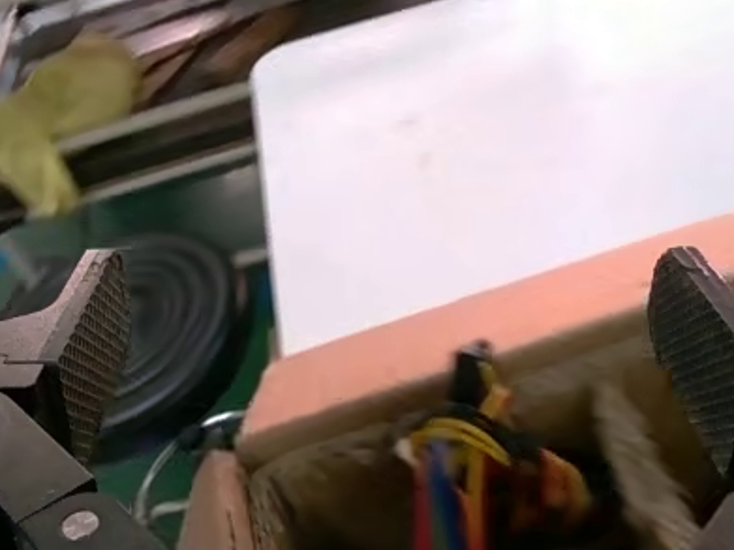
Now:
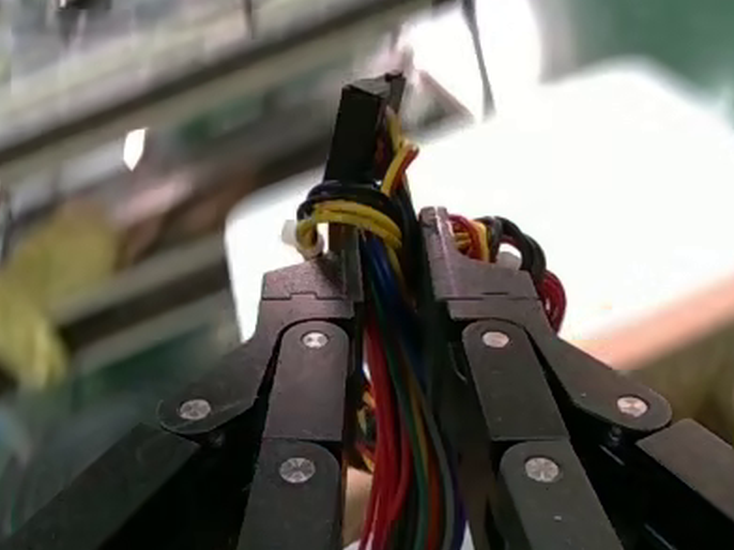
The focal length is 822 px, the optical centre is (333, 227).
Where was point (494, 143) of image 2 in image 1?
[560, 3]
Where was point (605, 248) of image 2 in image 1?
[675, 132]
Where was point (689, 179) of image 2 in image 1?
out of view
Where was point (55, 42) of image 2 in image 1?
out of view
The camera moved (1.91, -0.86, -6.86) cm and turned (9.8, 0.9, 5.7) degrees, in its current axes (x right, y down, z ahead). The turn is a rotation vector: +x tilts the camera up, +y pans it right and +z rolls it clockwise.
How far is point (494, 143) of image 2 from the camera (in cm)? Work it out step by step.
Match in image 1: (560, 3)
Lens distortion: small
Corrected for the turn = (560, 3) rotated by (-9.8, -0.9, -5.7) degrees = (523, 129)
Disparity in x = 523 − 494 = 29 px
Pixels from centre = 523 − 333 = 190 px
Depth = (focal length × move right − pixels from centre × move ahead) / disparity = (822 × 1.91 − 190 × (-6.86)) / 29 = (1570.02 − (-1303.4)) / 29 = 2873.42 / 29 = 99.1 cm
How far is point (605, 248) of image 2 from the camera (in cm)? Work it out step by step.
Match in image 1: (675, 132)
Lens distortion: small
Corrected for the turn = (675, 132) rotated by (-9.8, -0.9, -5.7) degrees = (653, 241)
Disparity in x = 653 − 605 = 48 px
Pixels from centre = 653 − 333 = 320 px
Depth = (focal length × move right − pixels from centre × move ahead) / disparity = (822 × 1.91 − 320 × (-6.86)) / 48 = (1570.02 − (-2195.2)) / 48 = 3765.22 / 48 = 78.4 cm
